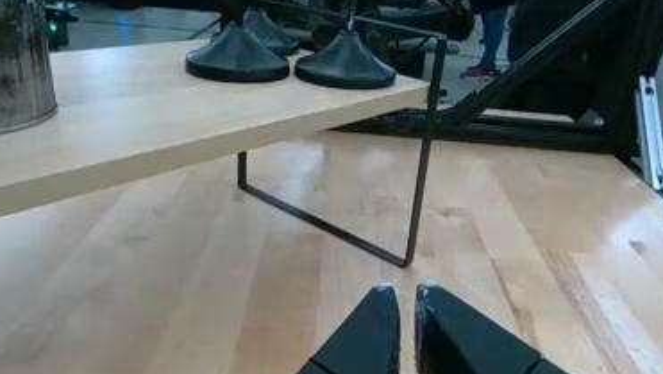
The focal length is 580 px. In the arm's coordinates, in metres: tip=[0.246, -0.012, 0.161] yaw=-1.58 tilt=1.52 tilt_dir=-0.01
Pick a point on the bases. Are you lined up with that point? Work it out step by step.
Bases: pixel (240, 52)
Spot straight below the gripper: below the image
Offset right in the image ≈ -0.081 m
Offset up in the image ≈ 0.282 m
Image right, in the arm's axes = (cos(yaw), sin(yaw)) = (cos(-1.58), sin(-1.58)) = (-0.009, -1.000)
Image up, in the arm's axes = (-sin(yaw), cos(yaw)) = (1.000, -0.009)
Move = offset right × image right + offset up × image up = -0.081 × (-0.009, -1.000) + 0.282 × (1.000, -0.009) = (0.283, 0.078) m
Goal = tip + move = (0.246, -0.012) + (0.283, 0.078) = (0.529, 0.066) m
Length of the move = √(0.283² + 0.078²) = 0.294 m
Lined up (within 0.02 m)? 0.294 ≥ 0.02, so no
